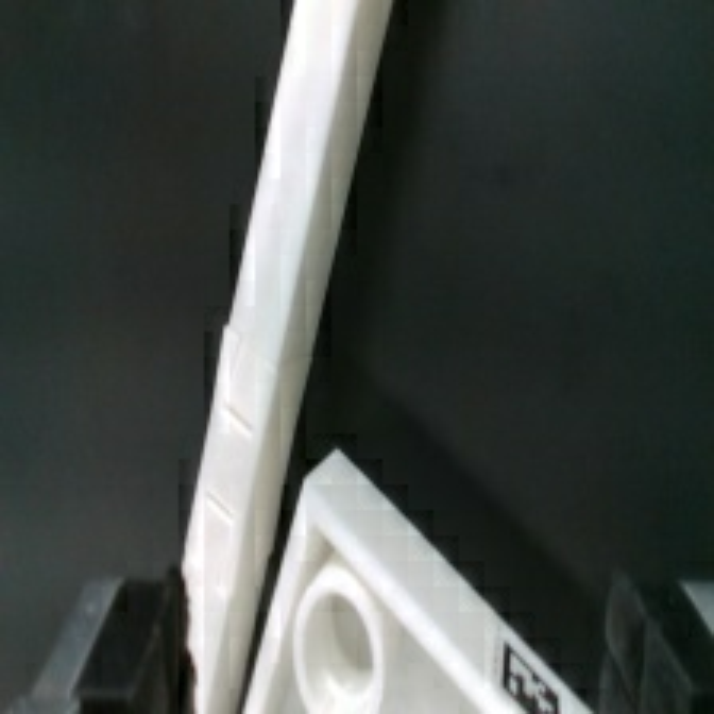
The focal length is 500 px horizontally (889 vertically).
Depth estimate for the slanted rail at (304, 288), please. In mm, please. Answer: Seen from the camera, the slanted rail at (304, 288) lies at a depth of 177 mm.
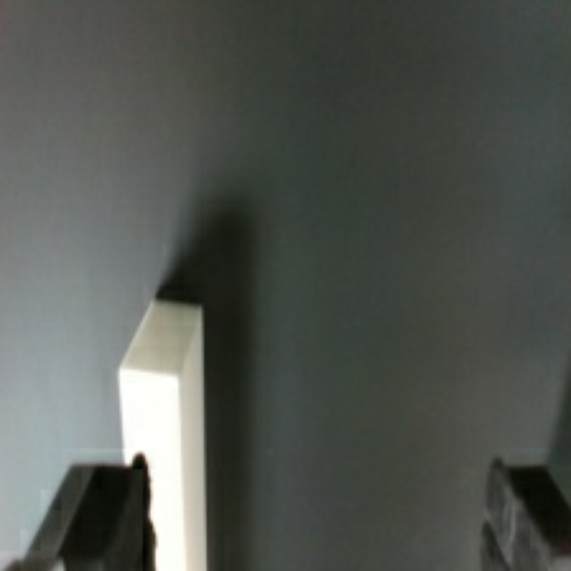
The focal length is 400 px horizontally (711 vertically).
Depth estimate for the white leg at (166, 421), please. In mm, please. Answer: Seen from the camera, the white leg at (166, 421) lies at a depth of 142 mm.
